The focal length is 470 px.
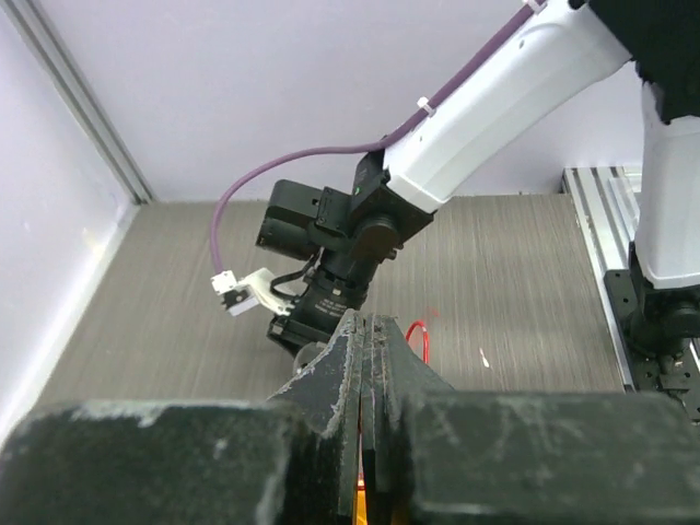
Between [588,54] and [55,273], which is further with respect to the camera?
[55,273]

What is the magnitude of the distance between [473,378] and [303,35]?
48.6 cm

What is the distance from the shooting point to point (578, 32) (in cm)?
26.2

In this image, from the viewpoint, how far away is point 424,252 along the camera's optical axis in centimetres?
67.4

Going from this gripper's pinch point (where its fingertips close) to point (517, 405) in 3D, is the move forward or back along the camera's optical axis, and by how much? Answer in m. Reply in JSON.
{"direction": "back", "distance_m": 0.115}

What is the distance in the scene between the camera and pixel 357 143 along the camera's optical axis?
74.5 cm

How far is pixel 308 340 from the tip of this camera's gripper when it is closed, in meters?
0.330

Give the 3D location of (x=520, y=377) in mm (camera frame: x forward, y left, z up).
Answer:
(535, -198, -134)

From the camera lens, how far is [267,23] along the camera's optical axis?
0.618 meters

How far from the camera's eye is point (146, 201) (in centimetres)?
86.8

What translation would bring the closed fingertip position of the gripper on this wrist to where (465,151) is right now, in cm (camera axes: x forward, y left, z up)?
(19.1, -7.8, 10.0)

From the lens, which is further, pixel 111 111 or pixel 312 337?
pixel 111 111

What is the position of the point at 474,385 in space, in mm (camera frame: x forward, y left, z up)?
(538, -144, -142)

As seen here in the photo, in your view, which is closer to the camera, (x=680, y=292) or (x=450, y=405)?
(x=450, y=405)

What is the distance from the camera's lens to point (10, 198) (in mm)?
620

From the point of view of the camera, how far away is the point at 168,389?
23.33 inches

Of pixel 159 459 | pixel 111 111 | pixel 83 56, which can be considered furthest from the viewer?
pixel 111 111

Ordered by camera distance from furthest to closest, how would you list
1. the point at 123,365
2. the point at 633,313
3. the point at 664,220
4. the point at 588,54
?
the point at 123,365 > the point at 633,313 > the point at 664,220 > the point at 588,54

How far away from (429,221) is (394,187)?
1.72 inches

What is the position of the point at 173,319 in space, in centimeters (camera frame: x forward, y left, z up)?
(66.1, 24.0, -7.9)

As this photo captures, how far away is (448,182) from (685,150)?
16.7cm

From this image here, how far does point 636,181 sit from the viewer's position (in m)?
0.701

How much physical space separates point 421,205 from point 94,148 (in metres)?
0.624

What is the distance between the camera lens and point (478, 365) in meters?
0.552

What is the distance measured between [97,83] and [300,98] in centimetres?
29.9

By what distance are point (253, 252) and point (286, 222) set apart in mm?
301

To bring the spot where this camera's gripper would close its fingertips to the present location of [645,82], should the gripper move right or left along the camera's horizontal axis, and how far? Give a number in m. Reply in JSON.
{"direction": "right", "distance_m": 0.196}
